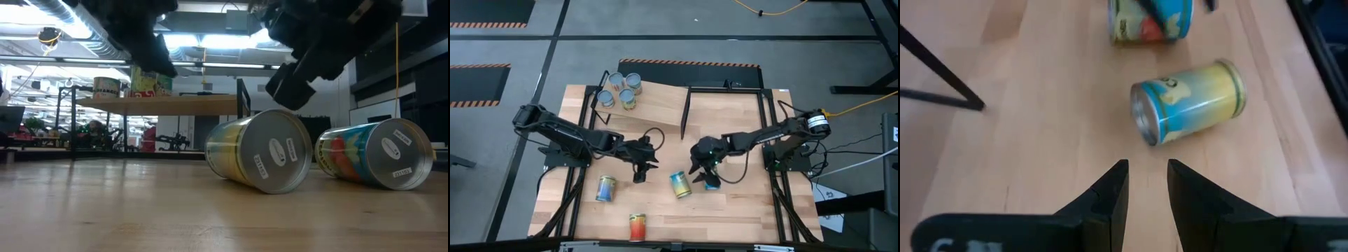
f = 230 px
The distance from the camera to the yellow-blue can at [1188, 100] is 21.2 cm.
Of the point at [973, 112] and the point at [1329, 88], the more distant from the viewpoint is the point at [1329, 88].
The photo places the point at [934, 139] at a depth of 23.8 cm.
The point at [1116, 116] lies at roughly 26.7 cm from the camera.
